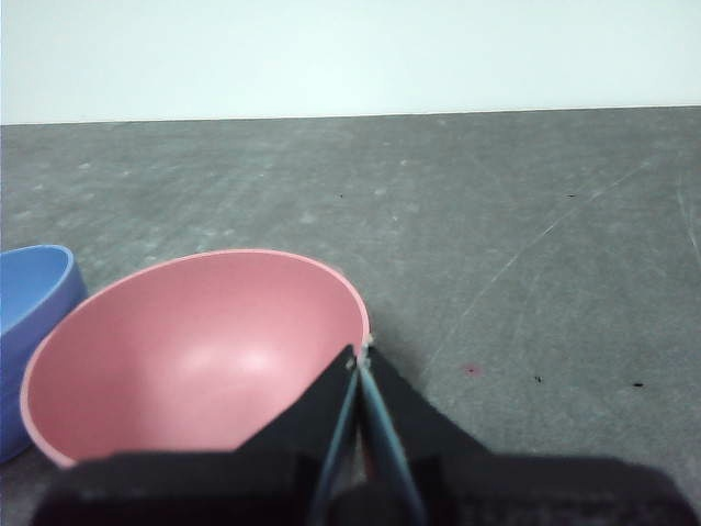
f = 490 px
the point at 139,52 depth: 78.6 centimeters
distant one of the point at 417,449, the point at 208,157: the point at 208,157
further back: the point at 641,319 or the point at 667,87: the point at 667,87
distance the point at 208,157 to the point at 646,170: 51.6 centimeters
the point at 313,503 vs the point at 646,170 farther: the point at 646,170
